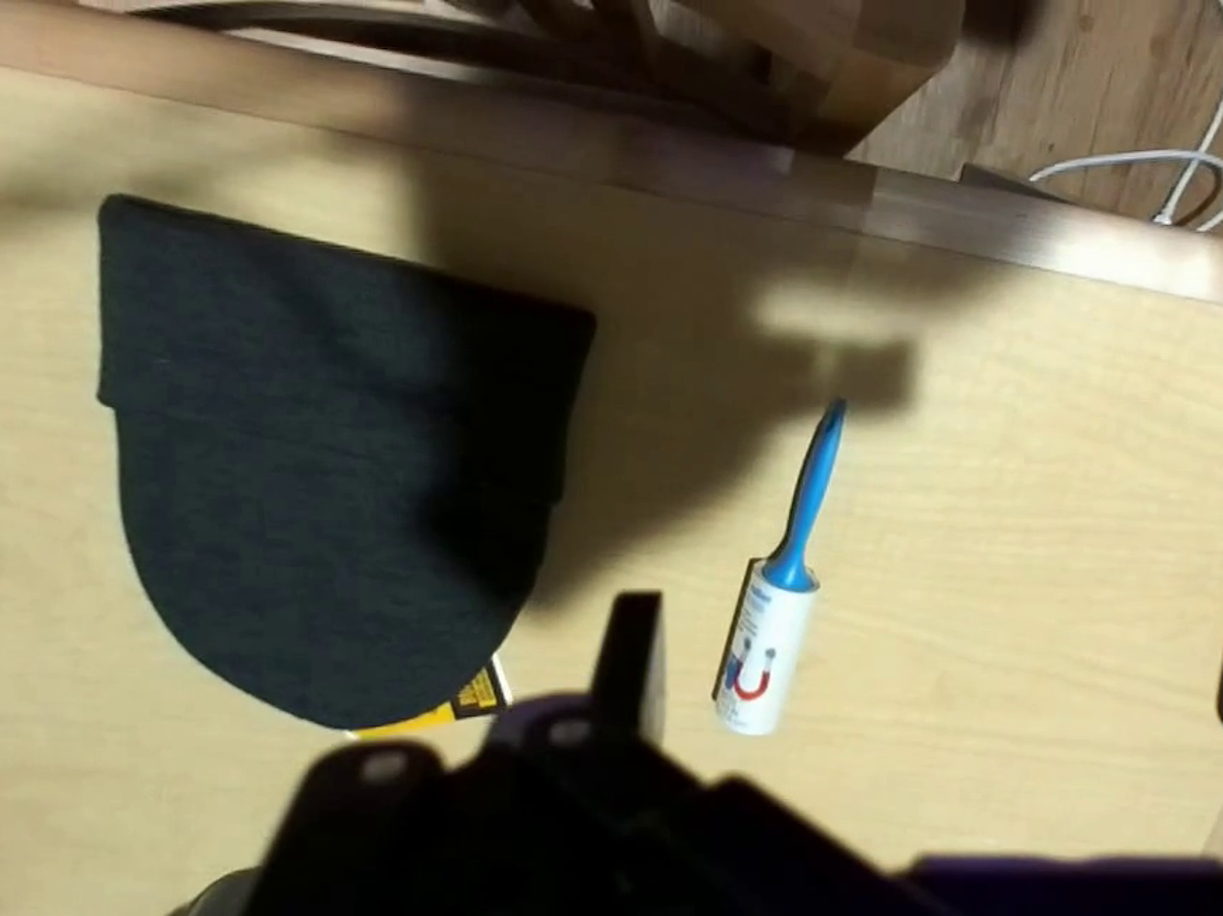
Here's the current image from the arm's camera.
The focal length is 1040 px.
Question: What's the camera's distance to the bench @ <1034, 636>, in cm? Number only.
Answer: 51.3

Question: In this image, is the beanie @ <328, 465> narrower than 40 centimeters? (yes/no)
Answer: yes

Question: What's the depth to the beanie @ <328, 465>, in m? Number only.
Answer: 0.447

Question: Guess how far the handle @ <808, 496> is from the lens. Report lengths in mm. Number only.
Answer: 472

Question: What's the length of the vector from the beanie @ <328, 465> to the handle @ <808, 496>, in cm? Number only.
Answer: 21.0

